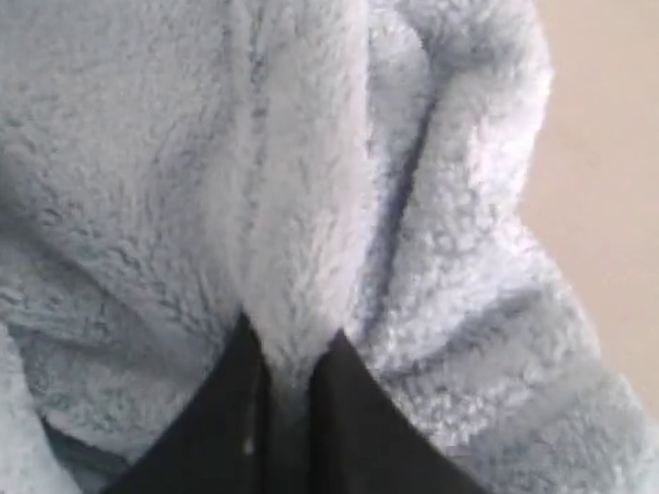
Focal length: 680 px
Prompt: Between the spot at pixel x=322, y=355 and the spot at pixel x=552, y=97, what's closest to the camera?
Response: The spot at pixel x=322, y=355.

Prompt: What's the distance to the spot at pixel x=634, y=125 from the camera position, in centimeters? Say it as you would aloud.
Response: Fifteen centimetres.

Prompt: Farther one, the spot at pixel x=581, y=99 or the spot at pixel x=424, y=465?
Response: The spot at pixel x=581, y=99.

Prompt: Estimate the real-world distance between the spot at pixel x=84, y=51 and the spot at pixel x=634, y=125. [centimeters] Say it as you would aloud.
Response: Twelve centimetres.

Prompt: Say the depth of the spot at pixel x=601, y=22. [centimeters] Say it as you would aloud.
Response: Fifteen centimetres.

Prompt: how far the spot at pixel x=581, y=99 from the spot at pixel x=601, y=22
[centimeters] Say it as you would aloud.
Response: Two centimetres.

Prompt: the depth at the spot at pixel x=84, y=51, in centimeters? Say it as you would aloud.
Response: Thirteen centimetres.

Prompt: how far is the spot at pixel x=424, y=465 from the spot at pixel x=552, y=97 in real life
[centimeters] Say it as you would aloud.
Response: Ten centimetres.

